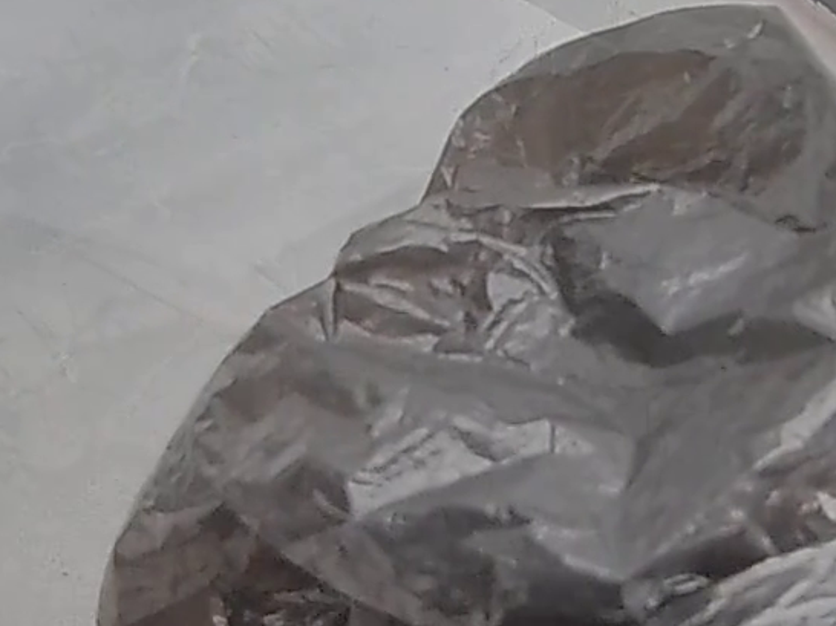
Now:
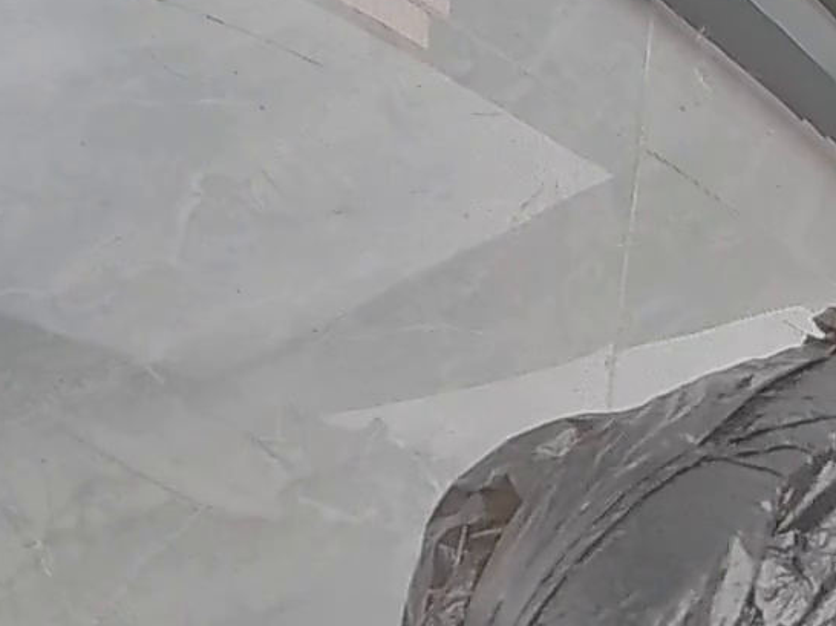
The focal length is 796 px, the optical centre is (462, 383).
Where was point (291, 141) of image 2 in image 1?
[280, 4]
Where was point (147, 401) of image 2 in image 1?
[156, 233]
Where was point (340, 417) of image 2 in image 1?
[330, 246]
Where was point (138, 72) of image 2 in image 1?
out of view
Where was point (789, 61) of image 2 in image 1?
out of view
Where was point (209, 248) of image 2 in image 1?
[207, 100]
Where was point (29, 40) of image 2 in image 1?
out of view
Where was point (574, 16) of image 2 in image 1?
out of view
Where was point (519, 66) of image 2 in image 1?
out of view
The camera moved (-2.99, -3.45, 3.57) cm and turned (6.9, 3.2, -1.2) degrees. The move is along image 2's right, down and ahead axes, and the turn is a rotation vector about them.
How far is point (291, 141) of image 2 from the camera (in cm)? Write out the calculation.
Match in image 1: (280, 4)
Lens distortion: too large to triangulate
Depth by eye ≈ 32.5 cm
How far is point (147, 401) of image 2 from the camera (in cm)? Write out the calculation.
Match in image 1: (156, 233)
Lens distortion: too large to triangulate
Depth by eye ≈ 28.1 cm
